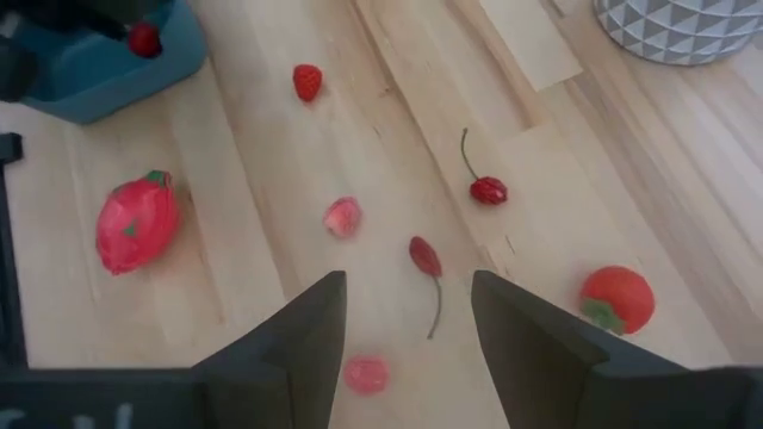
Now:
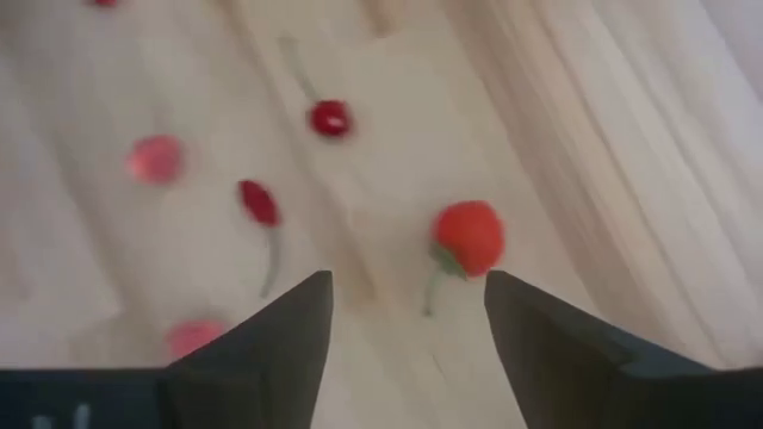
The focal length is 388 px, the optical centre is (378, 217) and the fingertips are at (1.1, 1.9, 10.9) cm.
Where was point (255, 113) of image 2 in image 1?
[423, 185]
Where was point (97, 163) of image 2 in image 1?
[294, 218]
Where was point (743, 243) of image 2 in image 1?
out of view
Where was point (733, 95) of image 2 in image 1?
out of view
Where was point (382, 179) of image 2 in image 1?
[531, 243]
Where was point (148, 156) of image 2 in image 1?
[343, 213]
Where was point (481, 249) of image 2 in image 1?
[638, 308]
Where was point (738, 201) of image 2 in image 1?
out of view
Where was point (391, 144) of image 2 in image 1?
[539, 215]
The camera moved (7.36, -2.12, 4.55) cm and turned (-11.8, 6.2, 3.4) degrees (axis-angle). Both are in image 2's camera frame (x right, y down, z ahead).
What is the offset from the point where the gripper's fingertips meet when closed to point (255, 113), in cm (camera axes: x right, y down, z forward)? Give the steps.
In image 1: (423, 185)
Lens distortion: small
Without the rotation = (423, 185) rotated by (11.8, -6.2, -3.4) degrees = (377, 101)
Disparity in x = 377 − 255 = 122 px
Pixels from centre = 377 − 378 = -1 px
Depth = (focal length × move right − pixels from centre × move ahead) ÷ disparity = (388 × 7.36 − (-1) × 4.55) ÷ 122 = (2855.68 − (-4.55)) ÷ 122 = 2860.23 ÷ 122 = 23.4 cm
Right of the camera = (x − centre x) × depth ÷ focal length = (255 − 378) × 23.4 ÷ 388 = -7.4 cm
Down from the camera = (y − centre y) × depth ÷ focal length = (113 − 217) × 23.4 ÷ 388 = -6.3 cm
From the fingertips = (right, down, depth) − fingertips = (-7.4, -6.3, 23.4) − (1.1, 1.9, 10.9) = (-8.5, -8.2, 12.5) cm
Between the fingers? no
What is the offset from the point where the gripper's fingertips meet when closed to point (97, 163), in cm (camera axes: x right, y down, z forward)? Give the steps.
In image 1: (294, 218)
Lens distortion: small
Without the rotation = (294, 218) rotated by (11.8, -6.2, -3.4) degrees = (244, 142)
Disparity in x = 244 − 97 = 147 px
Pixels from centre = 244 − 378 = -134 px
Depth = (focal length × move right − pixels from centre × move ahead) ÷ disparity = (388 × 7.36 − (-134) × 4.55) ÷ 147 = (2855.68 − (-609.7)) ÷ 147 = 3465.38 ÷ 147 = 23.6 cm
Right of the camera ≈ -17.4 cm
Down from the camera ≈ -3.3 cm
From the fingertips = (right, down, depth) − fingertips = (-17.4, -3.3, 23.6) − (1.1, 1.9, 10.9) = (-18.5, -5.2, 12.7) cm
Between the fingers? no
